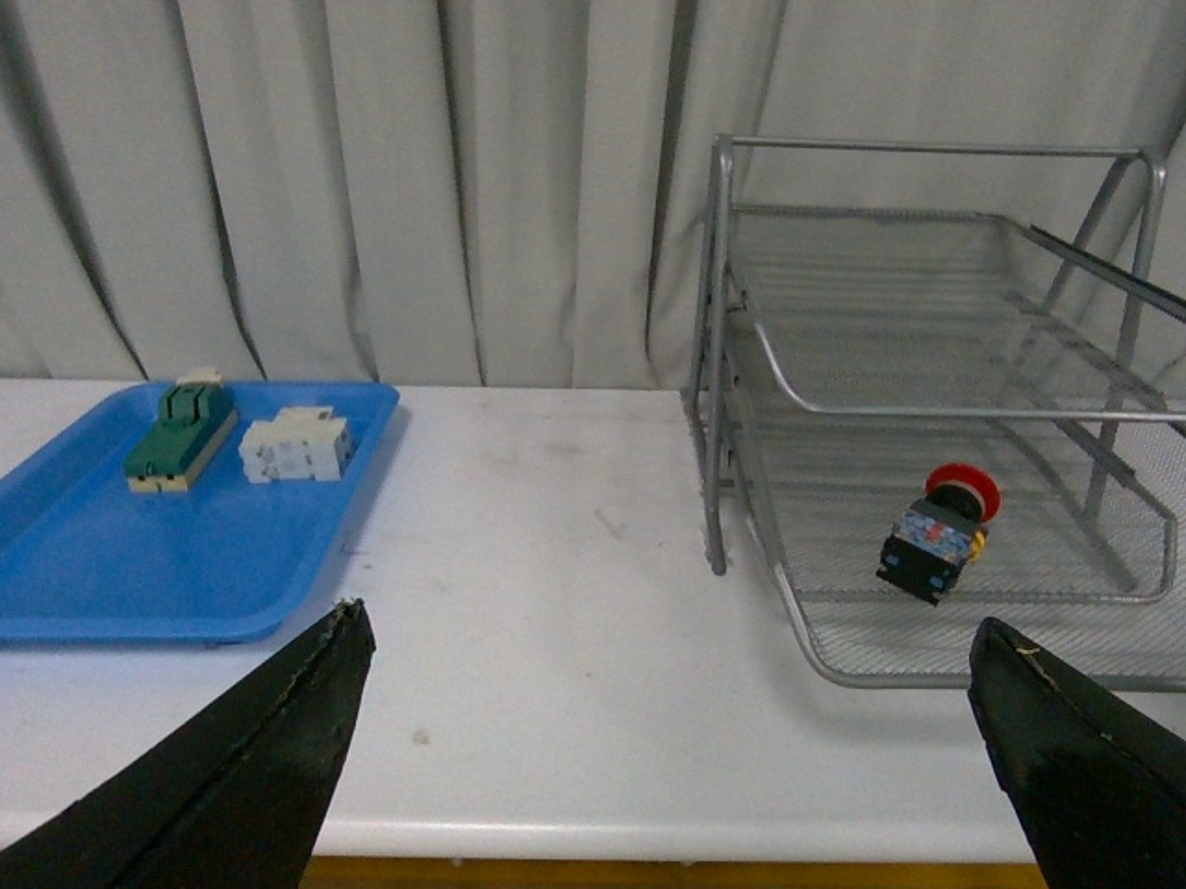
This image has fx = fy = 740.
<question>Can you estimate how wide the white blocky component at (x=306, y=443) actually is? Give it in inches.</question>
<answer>3.4 inches.</answer>
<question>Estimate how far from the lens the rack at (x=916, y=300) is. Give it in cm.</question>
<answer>66.9 centimeters.</answer>
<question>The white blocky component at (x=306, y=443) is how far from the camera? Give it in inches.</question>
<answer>23.3 inches.</answer>
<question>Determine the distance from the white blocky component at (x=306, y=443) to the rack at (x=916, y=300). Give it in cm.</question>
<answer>54.5 centimeters.</answer>
